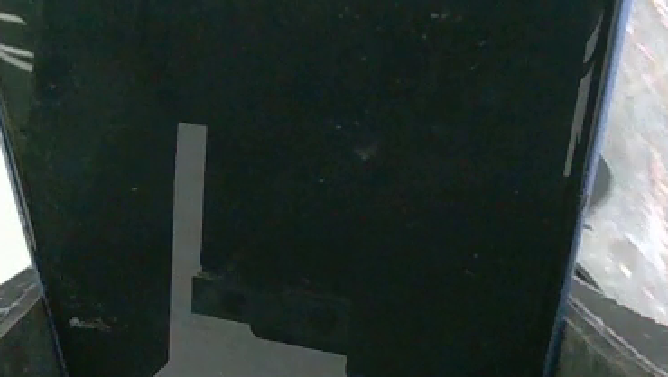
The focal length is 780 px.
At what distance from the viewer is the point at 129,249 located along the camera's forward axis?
99 mm

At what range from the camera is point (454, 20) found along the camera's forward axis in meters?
0.079

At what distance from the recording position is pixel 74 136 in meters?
0.091

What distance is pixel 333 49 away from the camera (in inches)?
3.22

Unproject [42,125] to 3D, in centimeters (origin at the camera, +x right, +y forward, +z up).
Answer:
(-3.4, 9.1, 0.7)

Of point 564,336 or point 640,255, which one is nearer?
point 564,336

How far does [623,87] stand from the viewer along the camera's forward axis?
0.307m

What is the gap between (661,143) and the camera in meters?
0.307

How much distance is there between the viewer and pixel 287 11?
8.0cm

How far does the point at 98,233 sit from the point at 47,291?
1.6 cm

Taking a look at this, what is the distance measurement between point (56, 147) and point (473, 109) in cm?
4.9

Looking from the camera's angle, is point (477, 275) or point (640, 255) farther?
point (640, 255)

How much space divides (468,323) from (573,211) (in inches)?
0.78

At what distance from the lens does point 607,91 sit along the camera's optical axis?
0.083 meters

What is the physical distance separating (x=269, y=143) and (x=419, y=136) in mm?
17

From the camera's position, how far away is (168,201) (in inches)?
3.72

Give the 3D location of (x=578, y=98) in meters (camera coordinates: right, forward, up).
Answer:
(0.026, 0.082, 0.010)

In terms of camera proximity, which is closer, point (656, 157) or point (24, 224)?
point (24, 224)

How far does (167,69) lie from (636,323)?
66 mm

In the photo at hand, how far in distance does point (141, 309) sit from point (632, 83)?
25.5 centimetres

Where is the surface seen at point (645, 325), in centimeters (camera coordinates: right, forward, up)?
(3.9, 10.1, -1.7)
